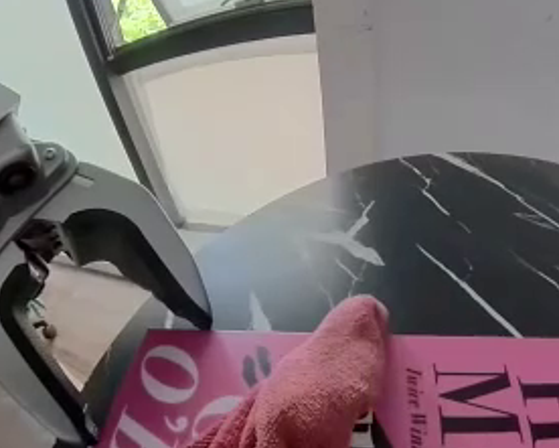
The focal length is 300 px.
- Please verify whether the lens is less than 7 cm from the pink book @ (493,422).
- nope
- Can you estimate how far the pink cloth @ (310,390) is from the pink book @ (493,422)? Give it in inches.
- approximately 3.3 in
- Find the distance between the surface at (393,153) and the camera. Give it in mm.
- approximately 661 mm
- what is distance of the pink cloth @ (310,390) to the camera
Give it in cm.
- approximately 10.1 cm
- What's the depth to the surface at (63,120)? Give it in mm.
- approximately 1480 mm
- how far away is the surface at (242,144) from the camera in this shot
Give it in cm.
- approximately 123.8 cm
